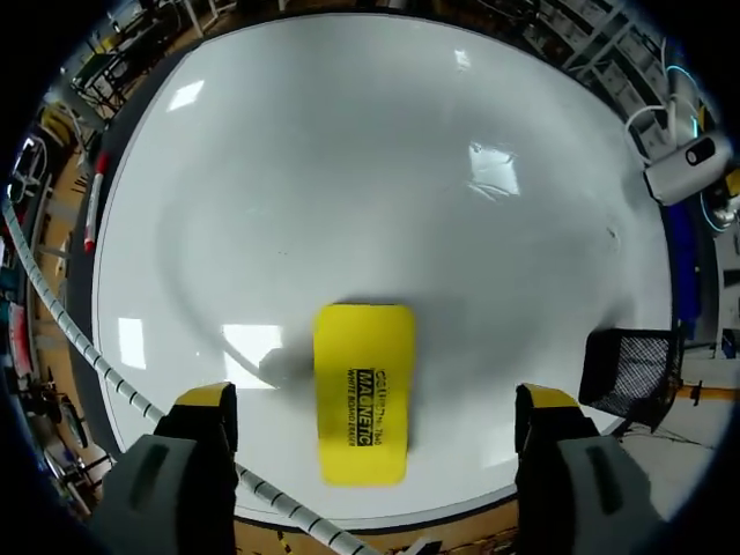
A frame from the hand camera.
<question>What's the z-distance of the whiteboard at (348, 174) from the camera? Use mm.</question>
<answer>I'd estimate 149 millimeters.</answer>
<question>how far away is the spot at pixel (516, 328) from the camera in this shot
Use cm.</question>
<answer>The camera is 15.1 centimeters from the spot at pixel (516, 328).</answer>
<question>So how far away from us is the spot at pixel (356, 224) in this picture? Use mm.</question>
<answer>Somewhere near 147 millimeters.</answer>
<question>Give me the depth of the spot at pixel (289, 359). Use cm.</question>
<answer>Approximately 13.5 centimeters.</answer>
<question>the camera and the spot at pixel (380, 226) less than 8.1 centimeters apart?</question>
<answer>No</answer>
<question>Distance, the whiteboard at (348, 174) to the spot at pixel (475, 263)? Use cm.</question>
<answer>Around 10.3 centimeters.</answer>
